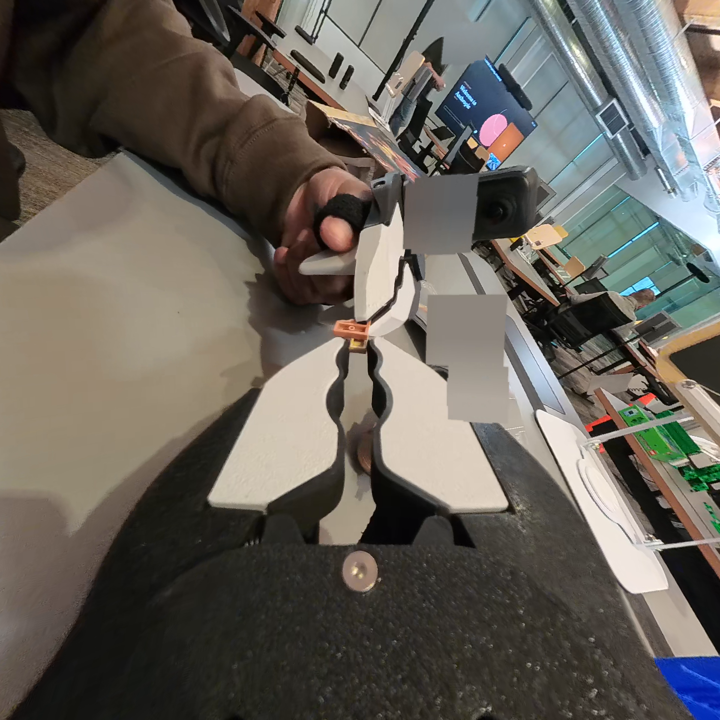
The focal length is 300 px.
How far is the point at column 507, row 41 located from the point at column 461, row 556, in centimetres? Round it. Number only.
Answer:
765
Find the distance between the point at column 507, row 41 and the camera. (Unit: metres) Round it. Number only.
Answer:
5.00
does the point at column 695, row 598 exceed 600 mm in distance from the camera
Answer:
Yes
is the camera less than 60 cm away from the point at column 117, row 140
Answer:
Yes
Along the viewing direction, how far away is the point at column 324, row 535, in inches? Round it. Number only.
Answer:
7
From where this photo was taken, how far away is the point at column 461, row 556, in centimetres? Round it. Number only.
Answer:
5
